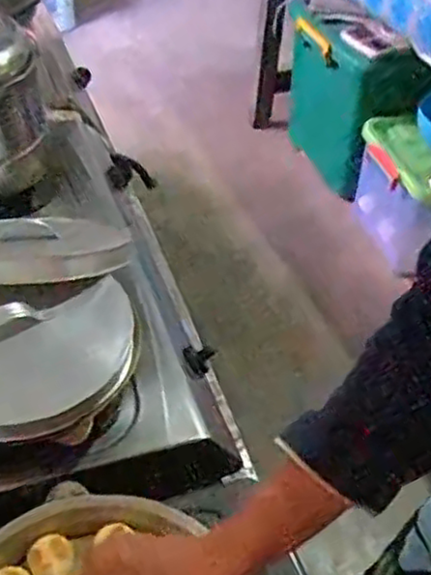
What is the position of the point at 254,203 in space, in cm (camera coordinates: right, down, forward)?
(10.8, -23.5, 201.5)

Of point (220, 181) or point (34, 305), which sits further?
point (220, 181)

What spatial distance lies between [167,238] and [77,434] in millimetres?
1295

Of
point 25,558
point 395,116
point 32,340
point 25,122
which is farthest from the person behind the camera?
point 395,116

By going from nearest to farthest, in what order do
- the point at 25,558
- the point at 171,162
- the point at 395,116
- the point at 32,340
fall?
the point at 25,558 → the point at 32,340 → the point at 395,116 → the point at 171,162

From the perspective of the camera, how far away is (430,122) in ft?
5.37

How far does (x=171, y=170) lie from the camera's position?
6.504ft

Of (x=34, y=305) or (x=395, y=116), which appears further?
(x=395, y=116)

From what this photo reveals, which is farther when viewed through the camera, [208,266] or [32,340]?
[208,266]

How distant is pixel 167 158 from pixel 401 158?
2.099 ft

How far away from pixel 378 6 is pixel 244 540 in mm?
1345

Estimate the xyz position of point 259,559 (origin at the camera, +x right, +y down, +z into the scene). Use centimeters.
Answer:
(2.8, 17.3, 43.0)

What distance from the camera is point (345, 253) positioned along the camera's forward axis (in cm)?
196.1

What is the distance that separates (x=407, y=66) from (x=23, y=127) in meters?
1.08

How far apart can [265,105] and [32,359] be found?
5.041 feet

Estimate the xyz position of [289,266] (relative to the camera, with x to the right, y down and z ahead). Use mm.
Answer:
(203, -55, 1957)

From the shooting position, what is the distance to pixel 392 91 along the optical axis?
1.74 meters

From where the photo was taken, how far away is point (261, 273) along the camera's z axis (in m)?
1.95

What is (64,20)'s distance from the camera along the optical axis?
2.53m

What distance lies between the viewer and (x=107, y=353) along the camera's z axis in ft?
2.35

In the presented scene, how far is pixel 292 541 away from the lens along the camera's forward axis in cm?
43.2

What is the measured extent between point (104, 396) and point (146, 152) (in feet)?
4.54

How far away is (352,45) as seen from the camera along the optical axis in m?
1.74
